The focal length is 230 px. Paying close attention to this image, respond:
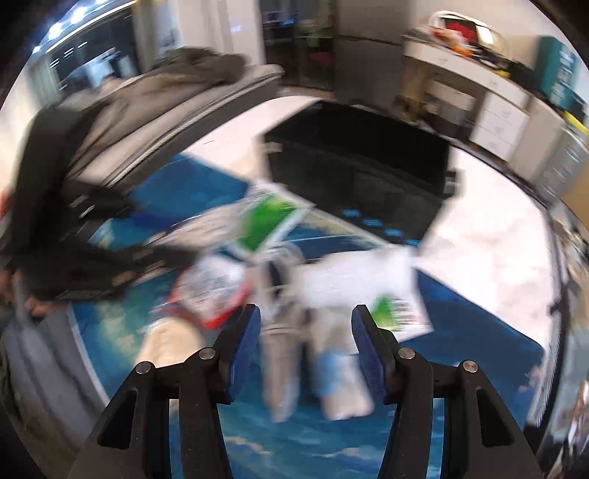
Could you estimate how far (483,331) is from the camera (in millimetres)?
147

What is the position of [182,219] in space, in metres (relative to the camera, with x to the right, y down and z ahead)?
(-0.139, -0.041, 0.226)

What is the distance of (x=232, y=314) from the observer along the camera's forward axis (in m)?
0.164

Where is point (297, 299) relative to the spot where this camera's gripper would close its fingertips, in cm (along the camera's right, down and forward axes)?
(-0.7, -0.4, 3.8)

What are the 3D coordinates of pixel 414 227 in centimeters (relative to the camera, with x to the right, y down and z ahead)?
(9.0, -2.3, 17.2)

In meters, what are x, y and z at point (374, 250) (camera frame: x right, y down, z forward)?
(0.060, -0.005, 0.194)

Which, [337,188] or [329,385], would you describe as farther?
[337,188]

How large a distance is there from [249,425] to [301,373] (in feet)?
0.186

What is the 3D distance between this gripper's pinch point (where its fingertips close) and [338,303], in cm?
4.2

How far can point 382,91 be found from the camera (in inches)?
52.38

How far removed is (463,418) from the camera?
42mm

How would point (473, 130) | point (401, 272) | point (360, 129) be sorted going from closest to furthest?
point (401, 272), point (360, 129), point (473, 130)

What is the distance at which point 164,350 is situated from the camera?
0.451ft

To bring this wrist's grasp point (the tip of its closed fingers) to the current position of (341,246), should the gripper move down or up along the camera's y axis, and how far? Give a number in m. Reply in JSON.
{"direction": "up", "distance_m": 0.044}

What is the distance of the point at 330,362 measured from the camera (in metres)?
0.139

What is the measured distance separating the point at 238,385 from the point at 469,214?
28.3cm

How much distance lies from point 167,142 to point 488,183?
0.925m

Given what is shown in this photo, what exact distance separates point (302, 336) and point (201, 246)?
0.097 metres

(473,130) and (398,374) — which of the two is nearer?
(398,374)

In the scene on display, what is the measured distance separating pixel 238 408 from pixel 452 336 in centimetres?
17.7

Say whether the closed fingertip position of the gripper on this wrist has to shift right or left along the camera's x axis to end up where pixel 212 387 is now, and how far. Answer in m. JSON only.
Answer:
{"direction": "left", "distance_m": 0.032}

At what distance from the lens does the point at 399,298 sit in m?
0.169

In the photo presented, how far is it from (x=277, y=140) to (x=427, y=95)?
1.911 metres

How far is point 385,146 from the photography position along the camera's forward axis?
9.36 inches

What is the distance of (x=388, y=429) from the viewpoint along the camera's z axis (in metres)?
0.116

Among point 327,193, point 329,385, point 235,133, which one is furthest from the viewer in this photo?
point 235,133

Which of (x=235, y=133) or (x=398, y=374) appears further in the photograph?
(x=235, y=133)
